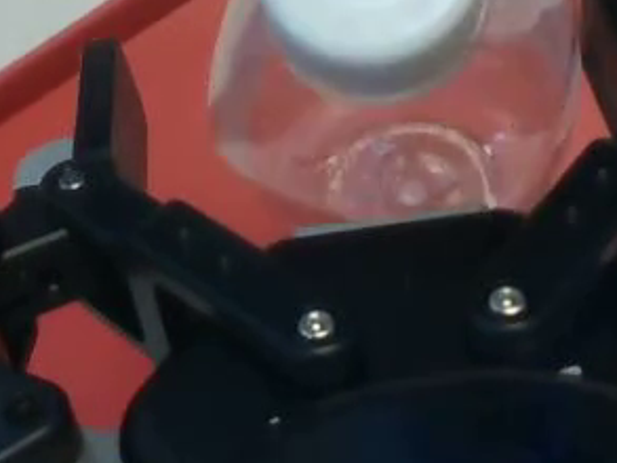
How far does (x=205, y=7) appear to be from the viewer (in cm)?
41.7

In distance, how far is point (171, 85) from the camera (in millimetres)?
414

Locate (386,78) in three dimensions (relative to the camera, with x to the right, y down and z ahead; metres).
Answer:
(0.011, -0.022, 0.184)

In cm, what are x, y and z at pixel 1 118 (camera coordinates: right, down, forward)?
(-10.2, -3.8, 41.9)

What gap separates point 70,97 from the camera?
0.418 meters

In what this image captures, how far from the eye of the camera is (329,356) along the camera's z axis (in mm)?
140

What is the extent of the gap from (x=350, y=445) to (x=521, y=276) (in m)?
0.032

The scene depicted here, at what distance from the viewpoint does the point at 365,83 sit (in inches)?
7.29

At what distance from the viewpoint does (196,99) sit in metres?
0.413

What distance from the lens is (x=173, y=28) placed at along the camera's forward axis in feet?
1.369

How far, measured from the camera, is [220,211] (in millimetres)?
405

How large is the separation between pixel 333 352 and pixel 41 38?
0.309 meters

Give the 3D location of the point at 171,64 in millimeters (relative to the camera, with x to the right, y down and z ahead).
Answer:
(-45, -55, 415)

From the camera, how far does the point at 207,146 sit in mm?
410
